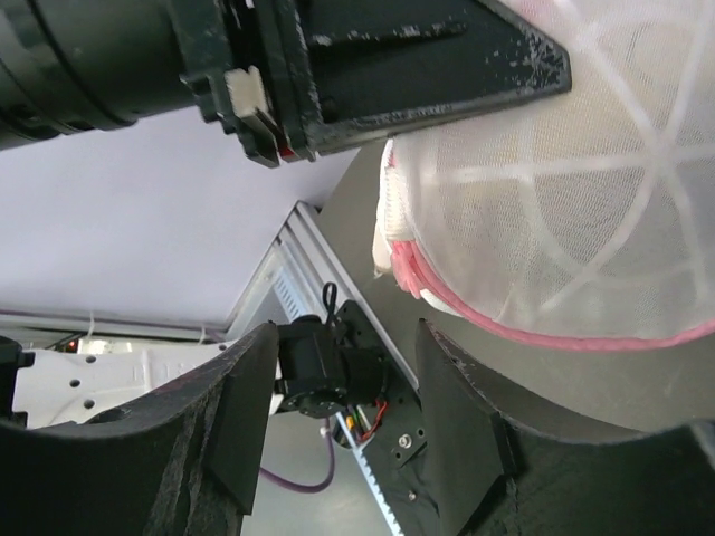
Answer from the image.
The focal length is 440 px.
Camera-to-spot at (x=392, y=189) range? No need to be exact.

14 centimeters

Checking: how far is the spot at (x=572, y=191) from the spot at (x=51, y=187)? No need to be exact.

58 centimeters

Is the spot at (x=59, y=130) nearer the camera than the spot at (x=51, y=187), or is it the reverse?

the spot at (x=59, y=130)

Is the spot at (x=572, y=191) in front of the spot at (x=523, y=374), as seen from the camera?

yep

